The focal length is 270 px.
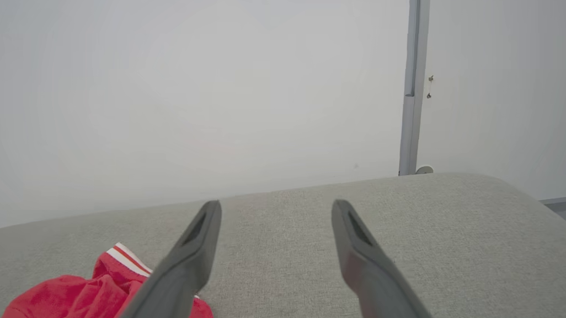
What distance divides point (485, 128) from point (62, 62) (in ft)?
3.25

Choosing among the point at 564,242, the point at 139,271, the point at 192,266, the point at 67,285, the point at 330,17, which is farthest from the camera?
the point at 330,17

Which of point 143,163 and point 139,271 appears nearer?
point 139,271

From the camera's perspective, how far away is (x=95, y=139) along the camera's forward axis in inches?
23.79

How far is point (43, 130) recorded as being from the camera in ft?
1.93

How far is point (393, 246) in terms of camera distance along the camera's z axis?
13.34 inches

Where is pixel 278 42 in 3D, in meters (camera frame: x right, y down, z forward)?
(-0.010, -0.233, 0.545)

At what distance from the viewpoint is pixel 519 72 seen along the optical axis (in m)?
0.65

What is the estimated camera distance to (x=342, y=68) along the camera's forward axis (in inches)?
22.66

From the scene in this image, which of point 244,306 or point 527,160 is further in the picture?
point 527,160

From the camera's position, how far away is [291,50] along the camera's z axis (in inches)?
21.80

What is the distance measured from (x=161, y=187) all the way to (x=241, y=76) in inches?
13.34

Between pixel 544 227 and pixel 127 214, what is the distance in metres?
0.64

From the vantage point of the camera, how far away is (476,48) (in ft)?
2.05

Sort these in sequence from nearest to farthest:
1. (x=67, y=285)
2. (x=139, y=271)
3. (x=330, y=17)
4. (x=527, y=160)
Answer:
(x=67, y=285) → (x=139, y=271) → (x=330, y=17) → (x=527, y=160)

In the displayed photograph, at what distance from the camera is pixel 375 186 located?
47.4cm

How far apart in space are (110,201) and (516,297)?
2.565ft

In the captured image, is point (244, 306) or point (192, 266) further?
point (244, 306)

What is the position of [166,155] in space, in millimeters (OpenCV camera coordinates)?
(-275, -8, 633)

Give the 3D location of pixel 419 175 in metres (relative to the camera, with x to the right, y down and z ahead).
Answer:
(0.242, 0.030, 0.498)

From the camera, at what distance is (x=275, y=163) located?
657 mm

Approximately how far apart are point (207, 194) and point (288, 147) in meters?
0.23

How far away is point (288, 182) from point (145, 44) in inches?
16.98
